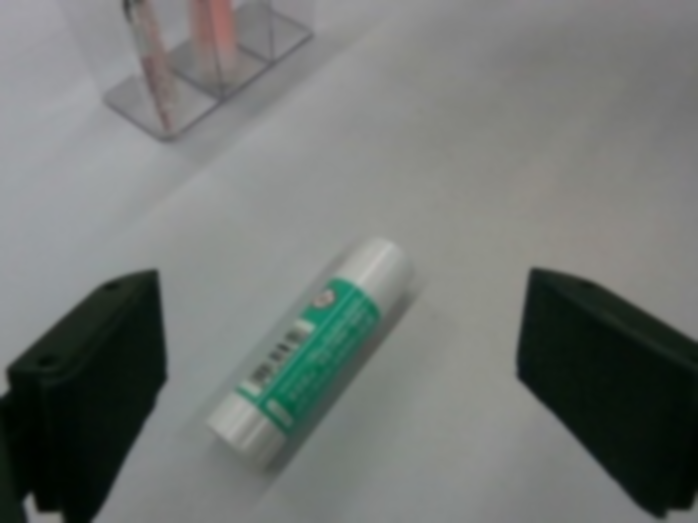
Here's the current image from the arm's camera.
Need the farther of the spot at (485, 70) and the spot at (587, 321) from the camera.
spot at (485, 70)
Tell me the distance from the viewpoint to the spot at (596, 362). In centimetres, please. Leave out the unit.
8.1
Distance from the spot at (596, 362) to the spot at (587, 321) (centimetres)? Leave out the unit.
0.7
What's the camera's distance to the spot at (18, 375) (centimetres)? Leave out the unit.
5.9
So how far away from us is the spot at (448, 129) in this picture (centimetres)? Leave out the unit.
26.1
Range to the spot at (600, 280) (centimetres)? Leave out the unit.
21.7
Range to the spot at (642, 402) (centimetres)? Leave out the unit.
7.4
